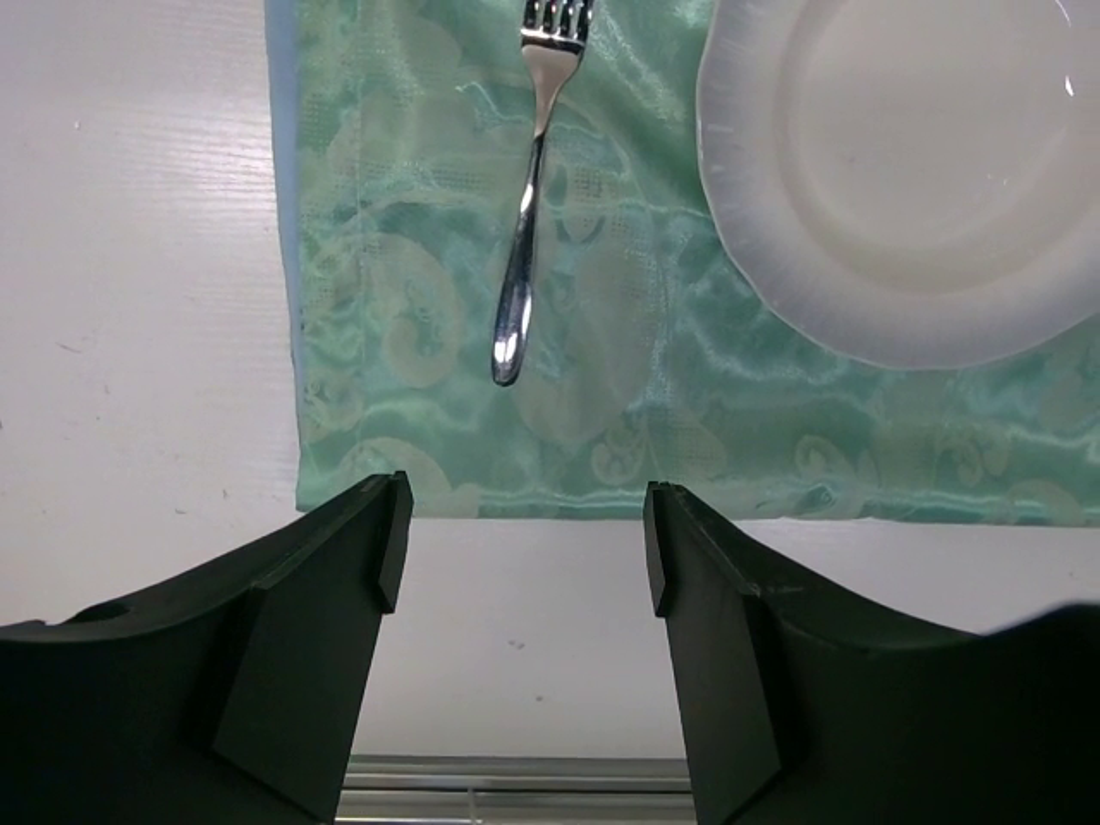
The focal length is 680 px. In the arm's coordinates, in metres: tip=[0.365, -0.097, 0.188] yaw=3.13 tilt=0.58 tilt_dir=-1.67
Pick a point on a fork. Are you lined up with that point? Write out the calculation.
Fork: at (556, 24)
Going straight down, the gripper lands at: (519, 342)
Gap right in the image ≈ 0.014 m
Gap up in the image ≈ 0.130 m
Image right, in the arm's axes = (cos(yaw), sin(yaw)) = (cos(3.13), sin(3.13)) = (-1.000, 0.012)
Image up, in the arm's axes = (-sin(yaw), cos(yaw)) = (-0.012, -1.000)
Move = gap right × image right + gap up × image up = 0.014 × (-1.000, 0.012) + 0.130 × (-0.012, -1.000) = (-0.016, -0.130) m
New position = tip + move = (0.365, -0.097) + (-0.016, -0.130) = (0.349, -0.227) m
Distance to move = √((-0.016)² + (-0.130)²) = 0.131 m
Lined up (within 0.02 m)? 0.131 ≥ 0.02, so no
